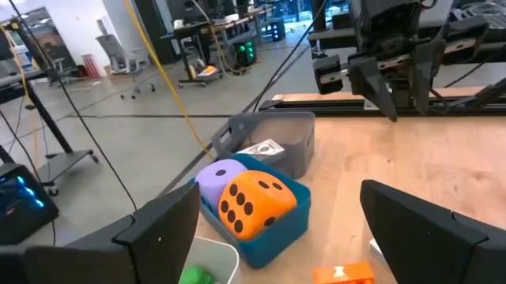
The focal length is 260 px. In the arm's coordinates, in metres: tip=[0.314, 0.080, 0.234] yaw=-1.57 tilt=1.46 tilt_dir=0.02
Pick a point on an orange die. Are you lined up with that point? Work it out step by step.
Orange die: pixel (252, 206)
Where the gripper would land if it went straight down: below the image
Gap right in the image ≈ -0.039 m
Gap up in the image ≈ 0.161 m
Image right, in the arm's axes = (cos(yaw), sin(yaw)) = (cos(-1.57), sin(-1.57)) = (0.001, -1.000)
Image up, in the arm's axes = (-sin(yaw), cos(yaw)) = (1.000, 0.001)
Move = gap right × image right + gap up × image up = -0.039 × (0.001, -1.000) + 0.161 × (1.000, 0.001) = (0.161, 0.039) m
Goal = tip + move = (0.314, 0.080) + (0.161, 0.039) = (0.475, 0.119) m
Length of the move = √(0.161² + 0.039²) = 0.166 m
Lined up (within 0.02 m)? 0.166 ≥ 0.02, so no
